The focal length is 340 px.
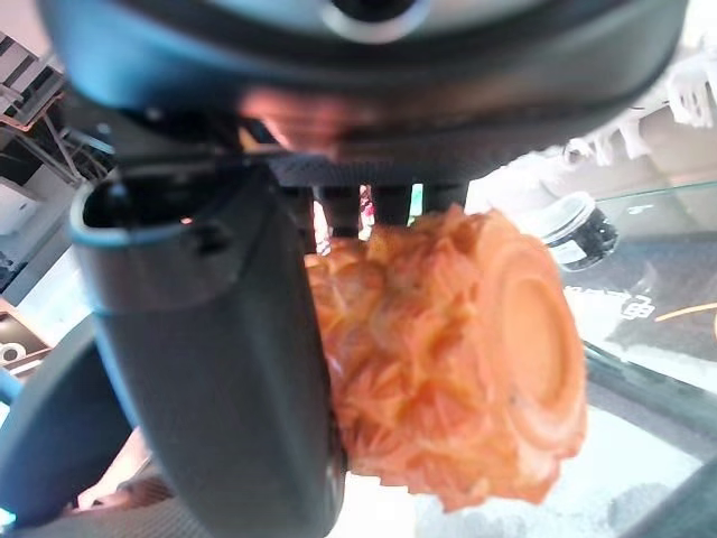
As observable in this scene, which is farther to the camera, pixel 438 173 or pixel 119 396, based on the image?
pixel 119 396

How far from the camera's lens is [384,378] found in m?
0.07

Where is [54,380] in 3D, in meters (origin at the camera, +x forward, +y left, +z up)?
(0.090, 0.081, -0.027)

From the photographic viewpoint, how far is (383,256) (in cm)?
8.3

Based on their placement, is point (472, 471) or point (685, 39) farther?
point (685, 39)

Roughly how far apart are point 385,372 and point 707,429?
9.75 inches

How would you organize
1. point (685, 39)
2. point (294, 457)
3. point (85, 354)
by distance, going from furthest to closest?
point (685, 39) > point (85, 354) > point (294, 457)

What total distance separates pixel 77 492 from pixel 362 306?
99mm

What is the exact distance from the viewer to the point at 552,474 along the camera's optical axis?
0.07m

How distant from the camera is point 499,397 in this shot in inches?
2.71

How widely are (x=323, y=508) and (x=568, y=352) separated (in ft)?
0.22

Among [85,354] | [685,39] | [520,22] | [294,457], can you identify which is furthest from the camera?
[685,39]

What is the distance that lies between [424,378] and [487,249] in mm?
31

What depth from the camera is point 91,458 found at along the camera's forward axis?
0.316 feet

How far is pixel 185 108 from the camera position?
0.166ft

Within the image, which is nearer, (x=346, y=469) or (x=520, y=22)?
(x=520, y=22)

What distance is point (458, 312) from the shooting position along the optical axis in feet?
0.23

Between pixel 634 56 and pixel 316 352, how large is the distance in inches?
2.71

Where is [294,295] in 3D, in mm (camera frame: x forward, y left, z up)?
(61, 11, -3)

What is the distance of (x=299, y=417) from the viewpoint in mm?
62

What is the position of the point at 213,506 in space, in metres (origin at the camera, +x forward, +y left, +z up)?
(0.062, 0.026, -0.042)

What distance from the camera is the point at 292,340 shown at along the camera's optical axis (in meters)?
0.06
